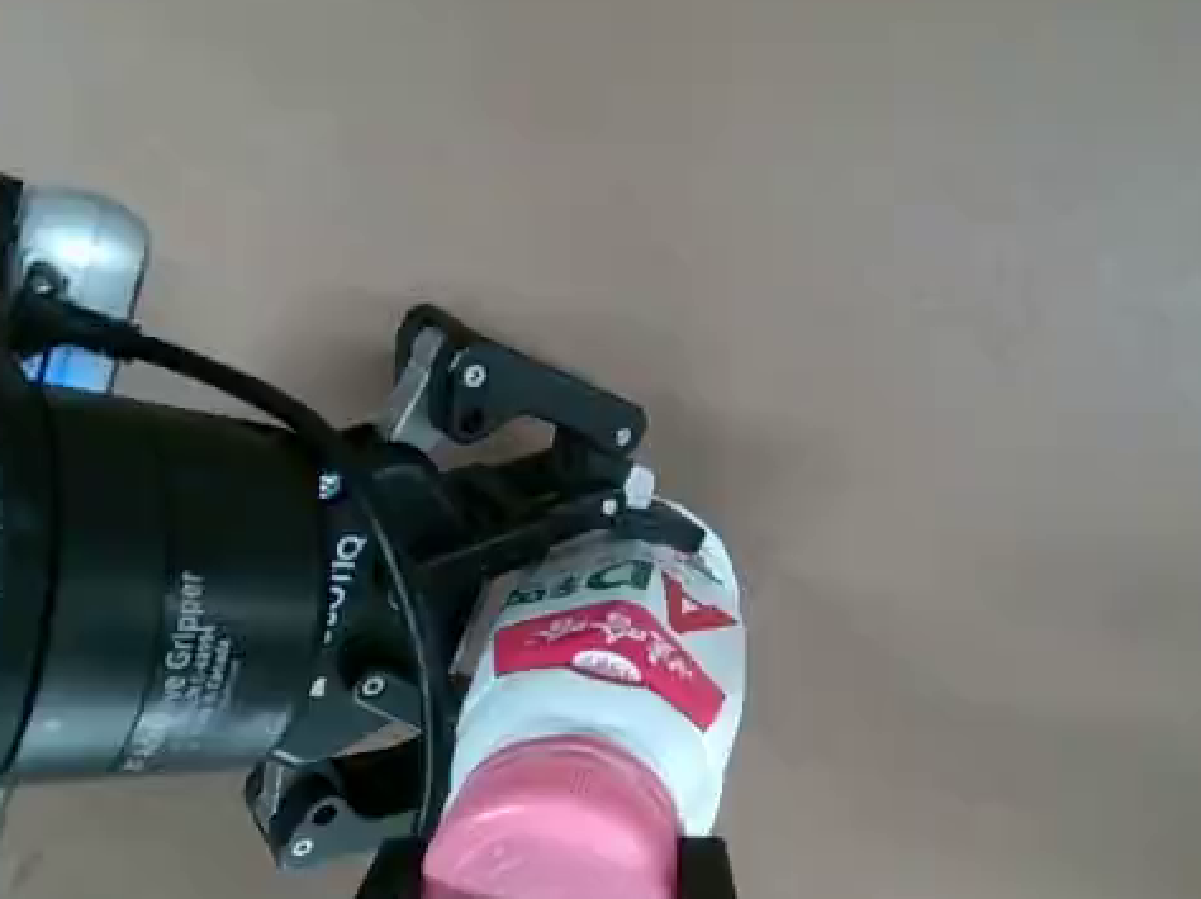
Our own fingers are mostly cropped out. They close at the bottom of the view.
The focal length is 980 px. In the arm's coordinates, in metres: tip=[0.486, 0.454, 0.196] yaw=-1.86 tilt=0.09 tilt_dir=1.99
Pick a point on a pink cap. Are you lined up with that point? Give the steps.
Pink cap: pixel (551, 877)
Spot straight below the gripper: (560, 876)
Error right in the image: about 0.002 m
Error up in the image: about 0.009 m
Image right, in the arm's axes = (cos(yaw), sin(yaw)) = (cos(-1.86), sin(-1.86)) = (-0.285, -0.958)
Image up, in the arm's axes = (-sin(yaw), cos(yaw)) = (0.958, -0.285)
Move = error right * image right + error up * image up = 0.002 * (-0.285, -0.958) + 0.009 * (0.958, -0.285) = (0.008, -0.004) m
Goal = tip + move = (0.486, 0.454) + (0.008, -0.004) = (0.494, 0.450) m
Length of the move = sqrt(0.008^2 + (-0.004)^2) = 0.009 m
Lined up (within 0.02 m)? 0.009 < 0.02, so yes
